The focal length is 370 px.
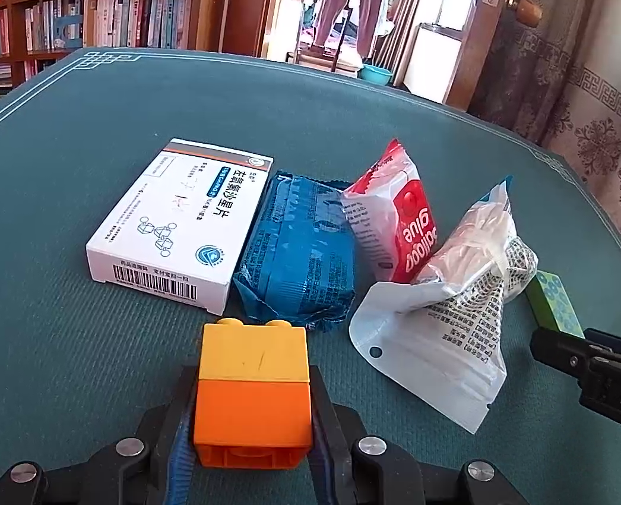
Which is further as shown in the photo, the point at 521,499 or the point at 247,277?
the point at 247,277

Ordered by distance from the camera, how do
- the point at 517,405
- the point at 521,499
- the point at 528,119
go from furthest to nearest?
1. the point at 528,119
2. the point at 517,405
3. the point at 521,499

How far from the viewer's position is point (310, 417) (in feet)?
0.301

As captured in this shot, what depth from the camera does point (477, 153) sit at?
368mm

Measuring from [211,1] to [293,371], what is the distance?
118.9 centimetres

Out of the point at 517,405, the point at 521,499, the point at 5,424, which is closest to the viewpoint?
the point at 521,499

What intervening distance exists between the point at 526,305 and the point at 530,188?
0.210 meters

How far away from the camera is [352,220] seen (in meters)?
0.170

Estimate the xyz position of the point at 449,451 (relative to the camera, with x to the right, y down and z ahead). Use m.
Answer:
(0.060, 0.078, 0.126)

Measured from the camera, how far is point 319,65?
2855 mm

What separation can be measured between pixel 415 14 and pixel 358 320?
4.351 m

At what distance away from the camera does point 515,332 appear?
0.607 feet

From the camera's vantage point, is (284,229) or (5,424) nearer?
(5,424)

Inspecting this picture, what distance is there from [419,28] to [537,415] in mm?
4408

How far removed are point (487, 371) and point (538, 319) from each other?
0.102m

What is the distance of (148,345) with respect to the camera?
127 mm

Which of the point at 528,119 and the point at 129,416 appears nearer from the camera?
the point at 129,416

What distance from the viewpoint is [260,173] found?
0.192 metres

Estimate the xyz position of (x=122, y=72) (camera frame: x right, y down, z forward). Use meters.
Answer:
(-0.197, -0.205, 0.329)

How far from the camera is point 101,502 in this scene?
0.050 m

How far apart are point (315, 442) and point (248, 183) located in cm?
13.3

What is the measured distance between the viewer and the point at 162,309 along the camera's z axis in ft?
0.462

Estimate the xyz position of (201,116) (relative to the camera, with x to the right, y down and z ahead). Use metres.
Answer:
(-0.084, -0.111, 0.272)
